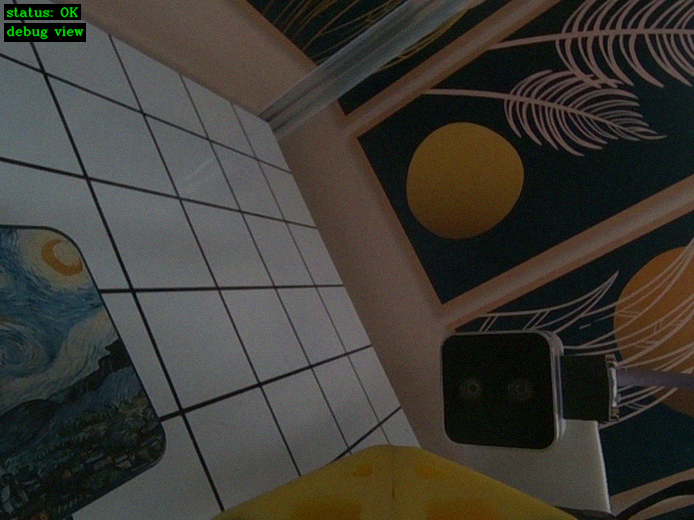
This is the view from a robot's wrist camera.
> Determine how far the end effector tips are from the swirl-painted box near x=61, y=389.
approx 17.8 cm
